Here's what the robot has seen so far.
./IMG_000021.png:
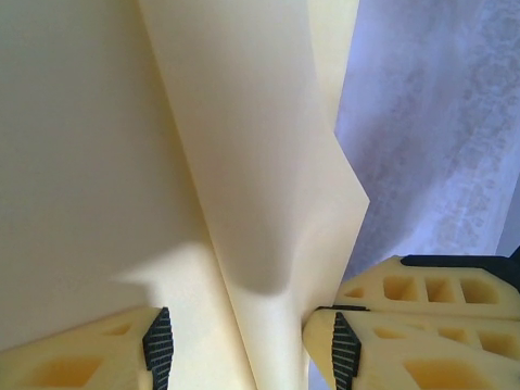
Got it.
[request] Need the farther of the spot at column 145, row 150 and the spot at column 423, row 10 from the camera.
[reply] The spot at column 423, row 10 is further.
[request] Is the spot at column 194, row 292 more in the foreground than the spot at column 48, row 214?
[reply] no
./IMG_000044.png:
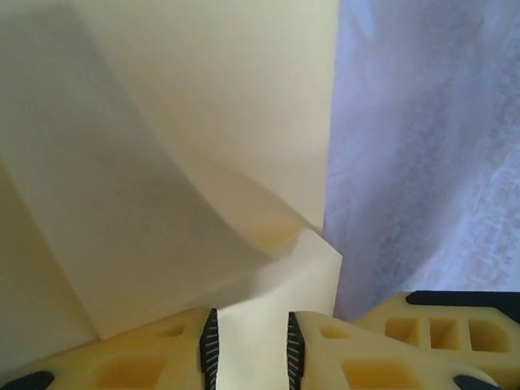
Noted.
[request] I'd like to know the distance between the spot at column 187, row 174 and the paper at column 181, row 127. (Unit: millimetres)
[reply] I get 9 millimeters.
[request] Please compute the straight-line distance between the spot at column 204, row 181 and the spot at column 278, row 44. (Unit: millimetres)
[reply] Approximately 31 millimeters.
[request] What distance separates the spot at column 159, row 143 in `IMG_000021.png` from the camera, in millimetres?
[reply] 83 millimeters.
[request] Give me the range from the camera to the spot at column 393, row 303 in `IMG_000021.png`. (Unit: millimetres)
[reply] Roughly 135 millimeters from the viewpoint.
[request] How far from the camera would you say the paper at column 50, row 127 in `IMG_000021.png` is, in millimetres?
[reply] Maybe 65 millimeters.
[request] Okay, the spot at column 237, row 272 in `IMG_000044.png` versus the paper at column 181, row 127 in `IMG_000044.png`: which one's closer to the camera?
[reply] The paper at column 181, row 127 in `IMG_000044.png` is closer to the camera.
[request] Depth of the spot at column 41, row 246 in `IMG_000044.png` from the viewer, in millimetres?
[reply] Estimated at 63 millimeters.
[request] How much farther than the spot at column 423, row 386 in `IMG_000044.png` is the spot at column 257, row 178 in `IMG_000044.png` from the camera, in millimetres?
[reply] About 30 millimeters further away.
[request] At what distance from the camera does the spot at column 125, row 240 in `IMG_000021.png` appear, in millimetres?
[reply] The spot at column 125, row 240 in `IMG_000021.png` sits about 84 millimeters away.
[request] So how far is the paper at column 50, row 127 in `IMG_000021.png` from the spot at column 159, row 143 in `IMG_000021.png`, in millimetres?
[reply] It comes to 22 millimeters.
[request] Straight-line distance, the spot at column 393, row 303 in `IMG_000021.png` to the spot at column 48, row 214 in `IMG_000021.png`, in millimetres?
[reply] ~105 millimeters
